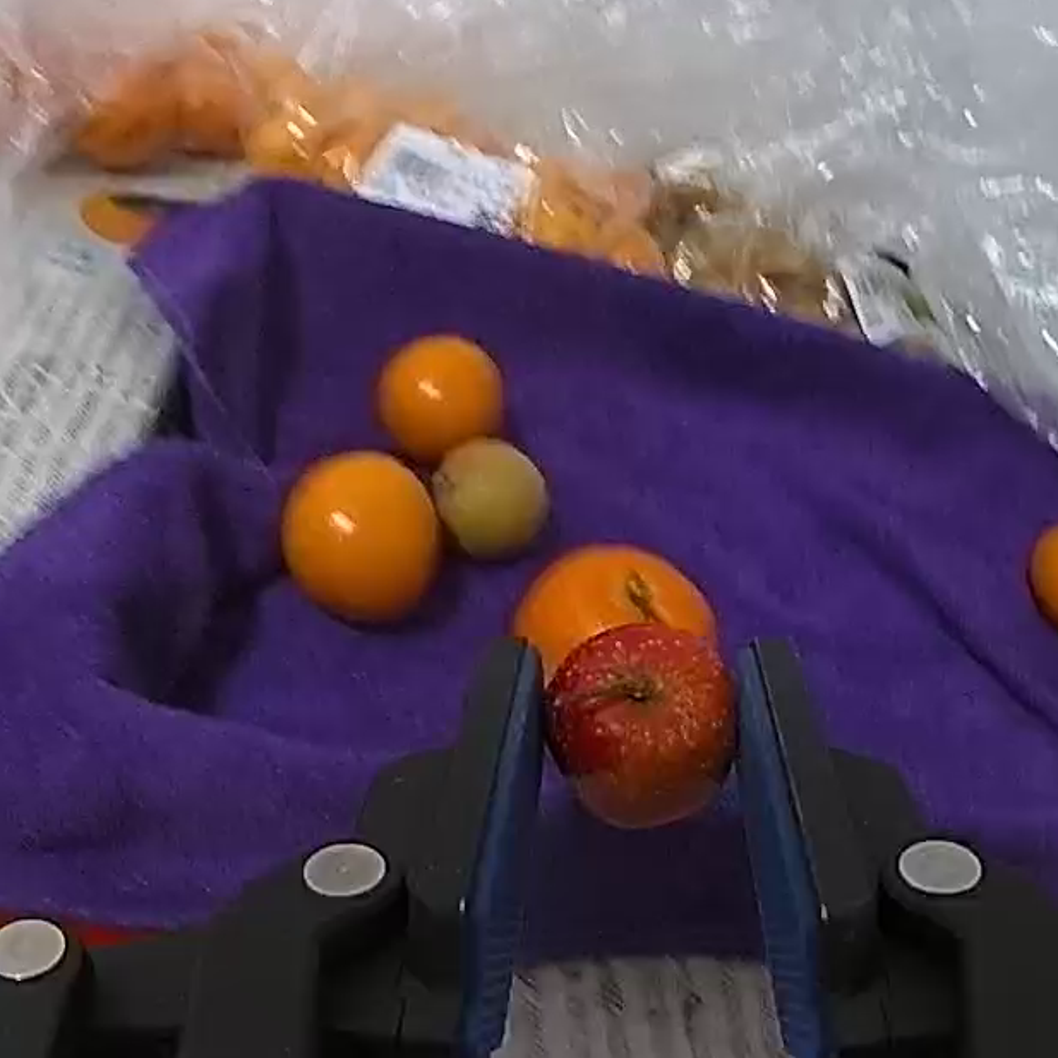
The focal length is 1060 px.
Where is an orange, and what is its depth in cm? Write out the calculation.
Location: (360, 537)
Edges: (360, 451), (360, 623)
Size in the image = 623 - 451 = 172 px
Physical size ~ 3.5 cm
Depth = focal length * physical size / size in the image = 1060 * 3.5 / 172 = 21.6 cm
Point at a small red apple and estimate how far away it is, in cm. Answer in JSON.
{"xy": [637, 698], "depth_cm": 10.7}
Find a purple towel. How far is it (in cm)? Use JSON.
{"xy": [132, 722], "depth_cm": 13.9}
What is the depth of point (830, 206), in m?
0.412
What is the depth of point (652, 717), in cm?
10.6
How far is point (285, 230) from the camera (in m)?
0.299
